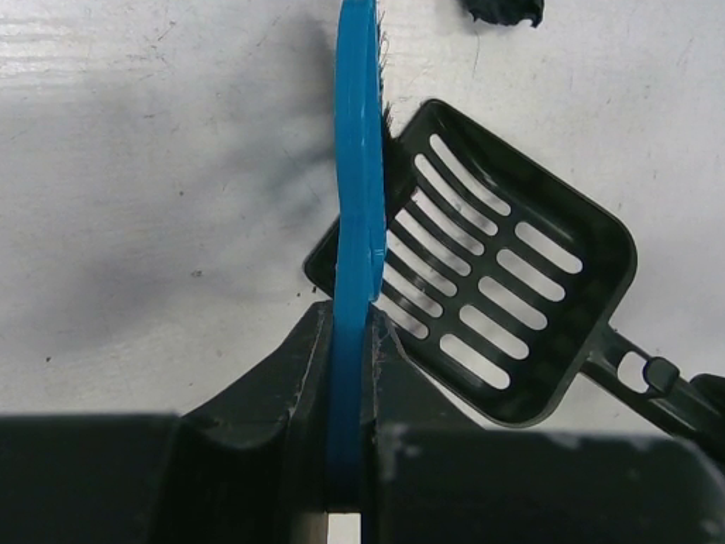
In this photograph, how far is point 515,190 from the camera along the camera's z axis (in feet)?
0.821

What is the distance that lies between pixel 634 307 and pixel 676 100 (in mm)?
134

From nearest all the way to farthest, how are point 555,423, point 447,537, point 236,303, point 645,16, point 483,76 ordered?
point 447,537 < point 236,303 < point 483,76 < point 645,16 < point 555,423

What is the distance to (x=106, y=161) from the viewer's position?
17.1 centimetres

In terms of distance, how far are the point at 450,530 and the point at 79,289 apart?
0.171 metres

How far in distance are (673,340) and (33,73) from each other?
421 mm

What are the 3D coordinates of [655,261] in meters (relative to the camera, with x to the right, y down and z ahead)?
(0.195, -0.007, 0.365)

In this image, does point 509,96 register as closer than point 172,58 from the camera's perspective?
No

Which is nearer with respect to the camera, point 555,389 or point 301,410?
point 301,410

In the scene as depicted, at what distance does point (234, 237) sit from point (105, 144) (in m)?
0.052

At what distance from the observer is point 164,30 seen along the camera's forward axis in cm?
17.1

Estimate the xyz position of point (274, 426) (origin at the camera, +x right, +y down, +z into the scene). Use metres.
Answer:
(-0.012, 0.021, 0.075)

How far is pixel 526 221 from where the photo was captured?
0.256 meters

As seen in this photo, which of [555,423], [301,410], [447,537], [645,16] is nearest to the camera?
[447,537]

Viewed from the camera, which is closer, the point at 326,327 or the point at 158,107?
the point at 326,327

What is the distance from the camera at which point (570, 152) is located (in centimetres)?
29.2

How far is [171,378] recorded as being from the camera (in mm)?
199

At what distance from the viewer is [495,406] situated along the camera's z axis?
0.227 metres

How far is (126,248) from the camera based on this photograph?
0.180m

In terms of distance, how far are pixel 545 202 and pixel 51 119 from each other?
0.195 m

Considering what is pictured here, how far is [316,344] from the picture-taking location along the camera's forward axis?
11.4cm

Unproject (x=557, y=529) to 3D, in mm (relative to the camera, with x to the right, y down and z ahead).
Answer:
(11, 15, 32)

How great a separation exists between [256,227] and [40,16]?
9.1 centimetres
